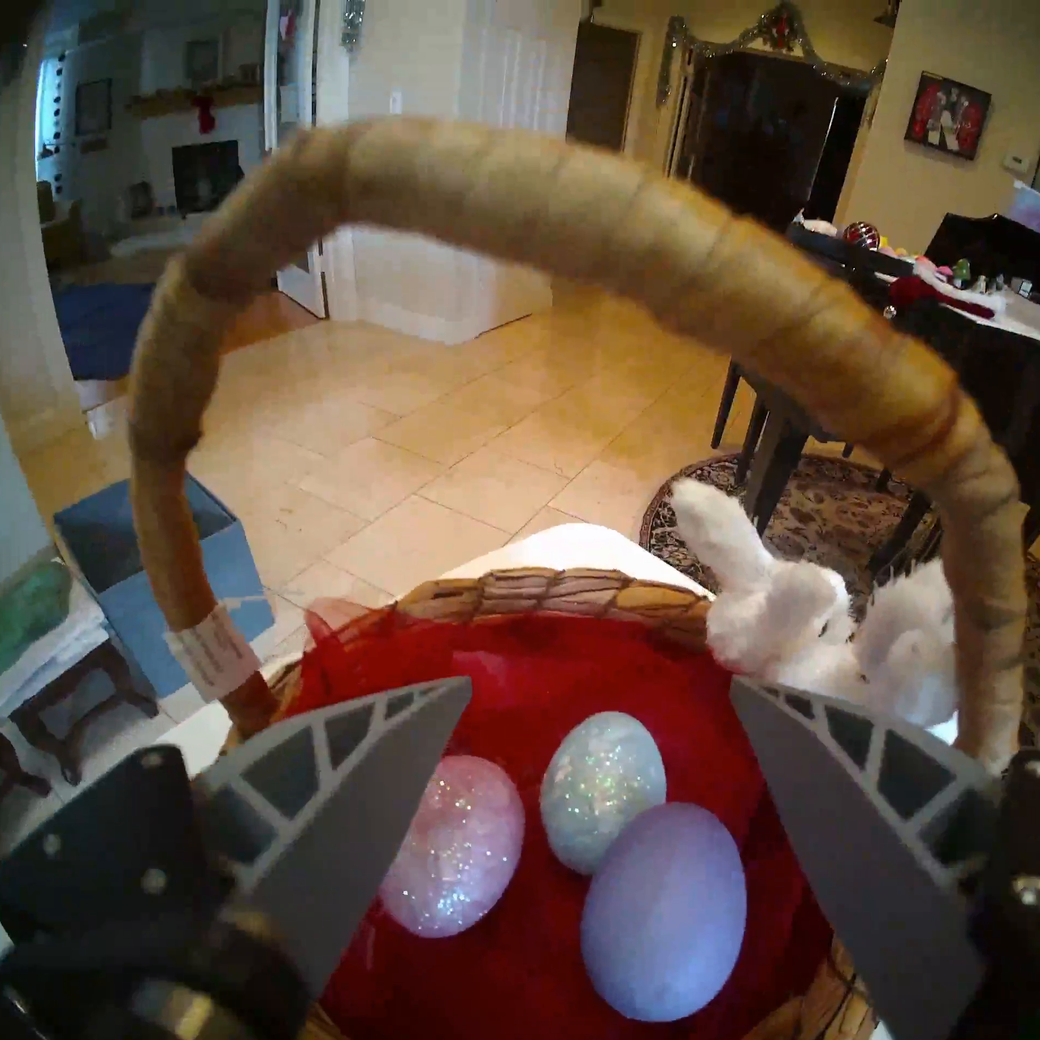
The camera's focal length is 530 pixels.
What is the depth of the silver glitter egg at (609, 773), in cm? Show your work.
Actual size ≈ 4.4 cm
Edge pixels: (547, 837), (650, 733)
Size in pixels = √((650 - 547)² + (837 - 733)²) = 146 px
Depth = focal length × actual size / size in pixels = 530 × 4.4 / 146 = 16.0 cm
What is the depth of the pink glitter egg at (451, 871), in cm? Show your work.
Actual size ≈ 4.9 cm
Edge pixels: (421, 937), (499, 767)
Size in pixels = √((499 - 421)² + (937 - 767)²) = 187 px
Depth = focal length × actual size / size in pixels = 530 × 4.9 / 187 = 13.9 cm
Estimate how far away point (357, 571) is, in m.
1.476
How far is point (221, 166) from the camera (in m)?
3.412
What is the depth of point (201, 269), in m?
0.064
